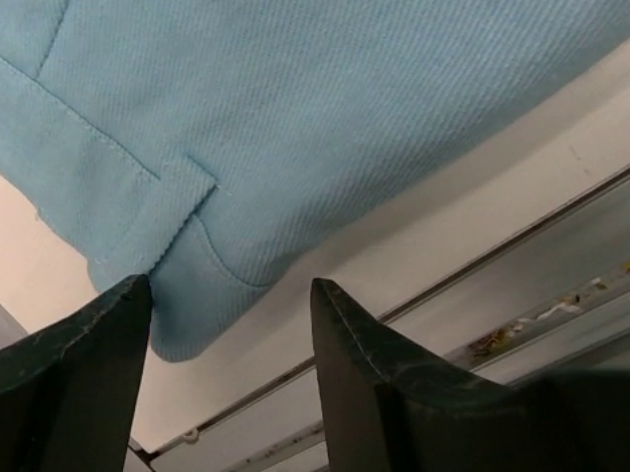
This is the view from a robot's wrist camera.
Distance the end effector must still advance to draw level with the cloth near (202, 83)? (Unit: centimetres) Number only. 2.2
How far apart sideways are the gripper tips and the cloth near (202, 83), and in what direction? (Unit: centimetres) 0.5 to the left
